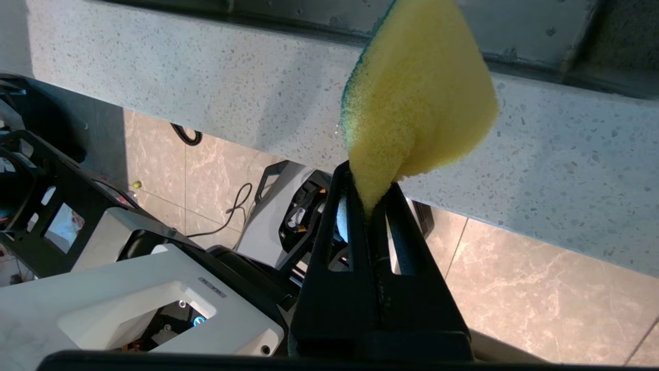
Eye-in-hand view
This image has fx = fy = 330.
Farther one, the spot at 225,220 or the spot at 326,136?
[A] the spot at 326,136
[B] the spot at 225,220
[B]
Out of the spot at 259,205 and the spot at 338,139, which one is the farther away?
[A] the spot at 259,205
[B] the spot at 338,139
[A]
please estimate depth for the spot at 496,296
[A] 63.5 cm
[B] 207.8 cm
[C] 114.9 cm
[C]
